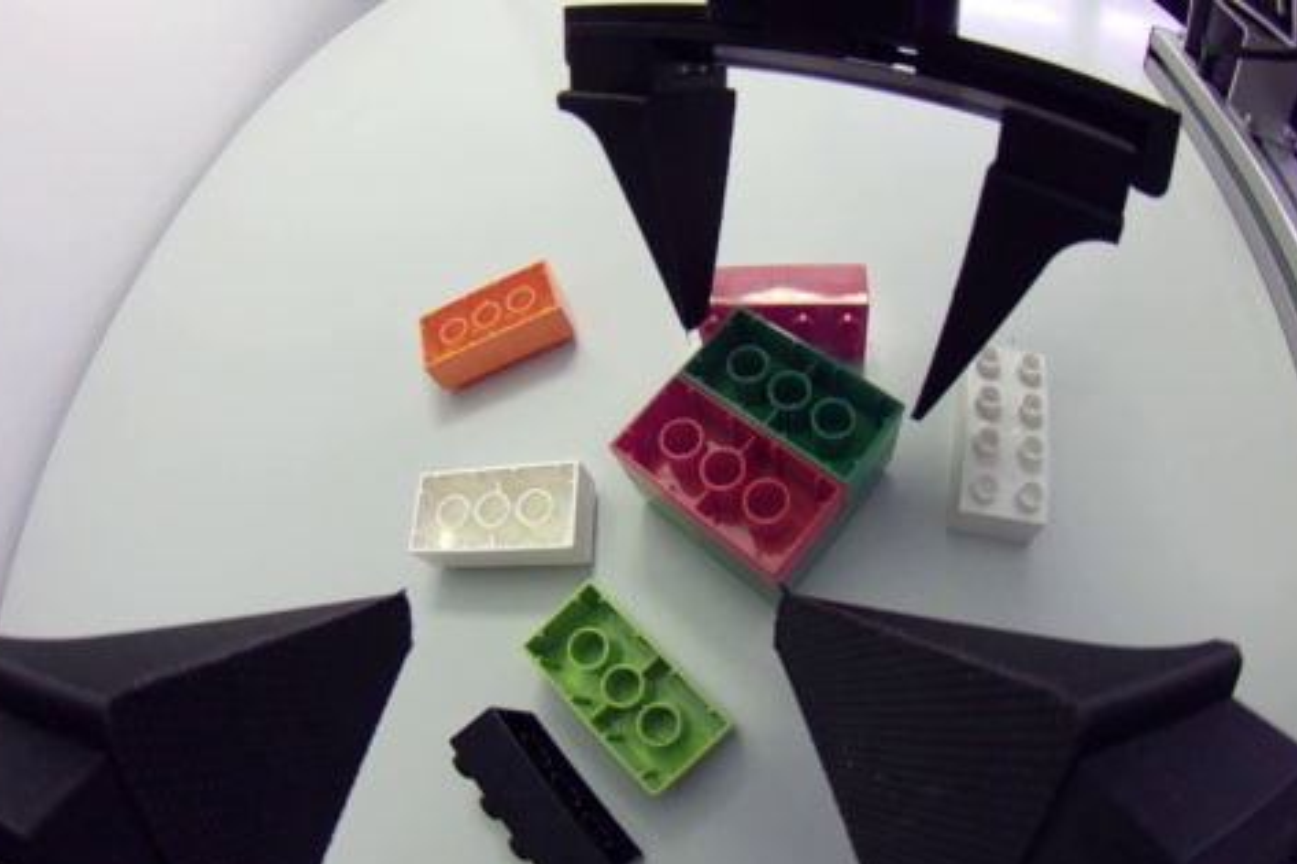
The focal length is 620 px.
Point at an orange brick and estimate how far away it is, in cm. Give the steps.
Pixel: (494, 319)
Edge pixels: (420, 357), (558, 298)
Apparent span = √((558 - 420)² + (357 - 298)²) = 150 px
Physical span ≈ 6.5 cm
Depth = focal length · physical span / apparent span = 620 · 6.5 / 150 = 26.9 cm
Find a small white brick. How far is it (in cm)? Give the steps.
Pixel: (503, 514)
Edge pixels: (501, 467), (501, 566)
Apparent span = 566 - 467 = 99 px
Physical span ≈ 3.6 cm
Depth = focal length · physical span / apparent span = 620 · 3.6 / 99 = 22.5 cm
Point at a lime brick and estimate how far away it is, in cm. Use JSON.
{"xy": [623, 689], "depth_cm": 17.8}
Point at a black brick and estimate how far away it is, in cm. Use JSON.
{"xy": [541, 805], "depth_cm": 15.4}
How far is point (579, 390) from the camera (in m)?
0.249
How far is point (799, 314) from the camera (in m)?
0.202
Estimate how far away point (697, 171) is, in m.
0.166
